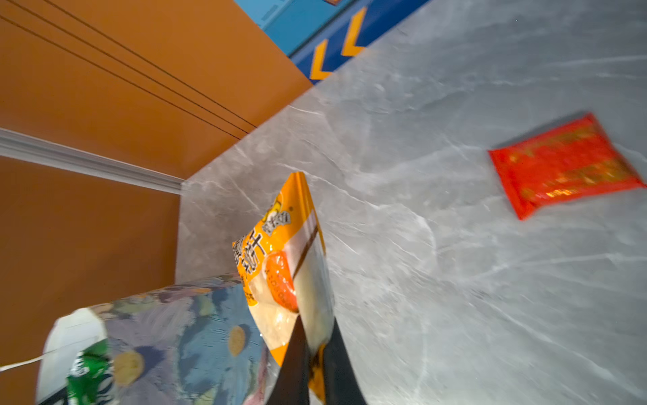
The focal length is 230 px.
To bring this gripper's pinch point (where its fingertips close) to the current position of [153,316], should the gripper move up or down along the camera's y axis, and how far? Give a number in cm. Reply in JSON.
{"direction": "down", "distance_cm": 7.3}

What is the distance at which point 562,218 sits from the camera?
0.243 meters

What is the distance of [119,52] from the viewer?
0.416m

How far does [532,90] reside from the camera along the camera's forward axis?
279 millimetres

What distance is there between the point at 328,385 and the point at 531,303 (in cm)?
29.5

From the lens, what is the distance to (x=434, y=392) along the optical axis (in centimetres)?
27.5

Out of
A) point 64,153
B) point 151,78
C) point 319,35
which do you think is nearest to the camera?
point 319,35

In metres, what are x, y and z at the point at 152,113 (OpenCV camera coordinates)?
(-0.398, -0.191, 0.550)

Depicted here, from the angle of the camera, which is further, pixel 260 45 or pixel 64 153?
pixel 64 153

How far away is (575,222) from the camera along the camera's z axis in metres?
0.236

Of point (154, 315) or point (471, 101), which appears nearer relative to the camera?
point (154, 315)

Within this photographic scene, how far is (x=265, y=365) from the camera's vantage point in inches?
16.18

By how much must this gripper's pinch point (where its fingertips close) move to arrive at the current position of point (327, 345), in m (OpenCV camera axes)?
(0.003, -0.004, -0.018)

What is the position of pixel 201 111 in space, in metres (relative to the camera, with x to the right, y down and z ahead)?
(-0.287, -0.201, 0.567)

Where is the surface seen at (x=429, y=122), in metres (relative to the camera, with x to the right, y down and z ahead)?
(0.173, -0.107, 0.345)

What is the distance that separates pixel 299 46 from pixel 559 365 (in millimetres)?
565

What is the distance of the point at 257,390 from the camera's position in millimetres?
388

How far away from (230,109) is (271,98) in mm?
111

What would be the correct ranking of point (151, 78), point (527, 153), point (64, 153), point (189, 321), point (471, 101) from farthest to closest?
point (64, 153)
point (151, 78)
point (471, 101)
point (189, 321)
point (527, 153)

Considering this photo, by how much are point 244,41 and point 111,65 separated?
0.260m

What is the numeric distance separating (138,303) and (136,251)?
0.544 metres

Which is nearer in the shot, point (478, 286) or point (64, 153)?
point (478, 286)

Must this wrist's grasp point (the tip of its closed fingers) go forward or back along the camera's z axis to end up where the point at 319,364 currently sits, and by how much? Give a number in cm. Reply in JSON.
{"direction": "back", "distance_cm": 2.0}

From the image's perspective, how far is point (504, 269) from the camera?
10.26 inches

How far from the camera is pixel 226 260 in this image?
573 mm

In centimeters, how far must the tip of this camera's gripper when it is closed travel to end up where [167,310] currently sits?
26.0

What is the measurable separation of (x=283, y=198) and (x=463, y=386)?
317mm
